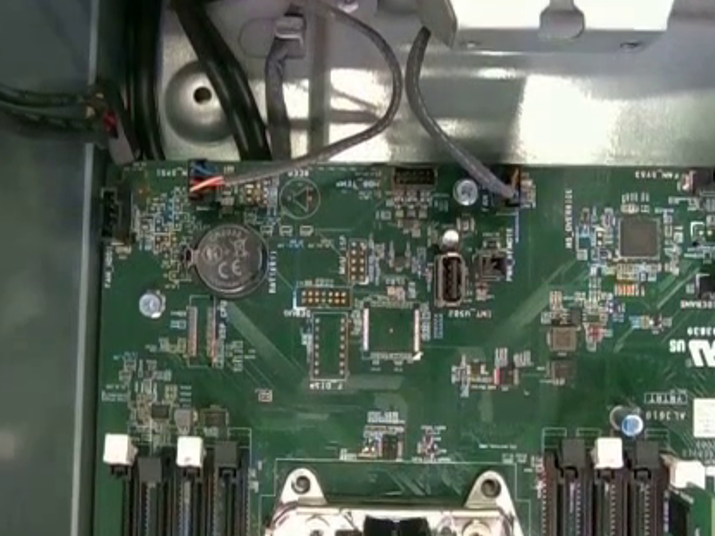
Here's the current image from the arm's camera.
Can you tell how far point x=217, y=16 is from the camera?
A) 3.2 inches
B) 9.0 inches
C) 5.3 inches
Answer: B) 9.0 inches
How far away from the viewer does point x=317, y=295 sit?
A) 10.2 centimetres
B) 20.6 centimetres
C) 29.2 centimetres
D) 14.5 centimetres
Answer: B) 20.6 centimetres
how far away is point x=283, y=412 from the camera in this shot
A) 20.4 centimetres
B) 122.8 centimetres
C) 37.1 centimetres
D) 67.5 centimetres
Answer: A) 20.4 centimetres
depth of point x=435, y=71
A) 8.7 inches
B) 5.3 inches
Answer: A) 8.7 inches
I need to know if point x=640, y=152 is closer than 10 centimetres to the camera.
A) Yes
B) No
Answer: B) No
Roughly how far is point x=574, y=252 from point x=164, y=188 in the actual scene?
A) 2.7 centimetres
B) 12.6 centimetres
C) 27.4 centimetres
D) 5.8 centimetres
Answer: B) 12.6 centimetres
